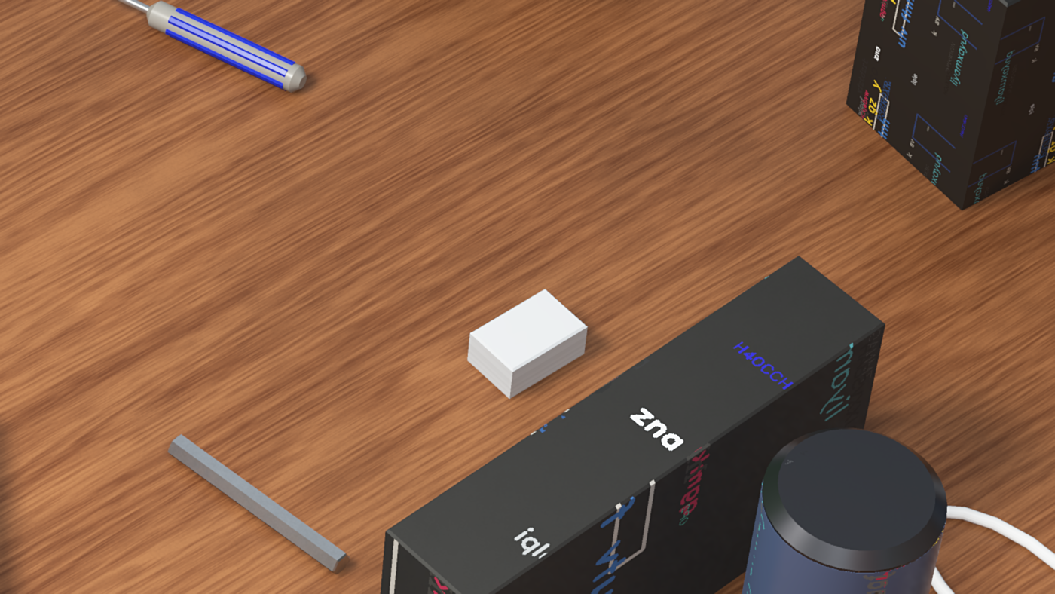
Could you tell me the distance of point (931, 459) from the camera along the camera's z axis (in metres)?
1.368

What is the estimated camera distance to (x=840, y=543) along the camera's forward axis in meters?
1.166

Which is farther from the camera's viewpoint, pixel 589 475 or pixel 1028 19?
pixel 1028 19

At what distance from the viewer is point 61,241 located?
4.608ft

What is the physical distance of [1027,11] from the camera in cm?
138.6

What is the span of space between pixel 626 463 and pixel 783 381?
2.38 inches

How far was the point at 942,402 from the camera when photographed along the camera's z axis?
1.386 meters

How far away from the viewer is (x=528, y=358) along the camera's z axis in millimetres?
1365

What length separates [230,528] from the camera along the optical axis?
132.6cm

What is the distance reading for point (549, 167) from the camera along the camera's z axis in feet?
4.744

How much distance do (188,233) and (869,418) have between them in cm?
23.9

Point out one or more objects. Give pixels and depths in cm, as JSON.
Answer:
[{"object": "screwdriver", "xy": [223, 45], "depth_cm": 146.1}]

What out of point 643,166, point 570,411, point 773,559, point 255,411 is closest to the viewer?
point 773,559

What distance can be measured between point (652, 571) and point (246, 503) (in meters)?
0.138

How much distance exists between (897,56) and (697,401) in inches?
8.78

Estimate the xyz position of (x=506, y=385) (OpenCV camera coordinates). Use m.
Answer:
(-0.007, 0.029, 1.368)

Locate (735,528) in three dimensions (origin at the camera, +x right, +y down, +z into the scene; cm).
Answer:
(6.5, 7.2, 130.3)

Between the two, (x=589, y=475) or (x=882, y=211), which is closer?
(x=589, y=475)
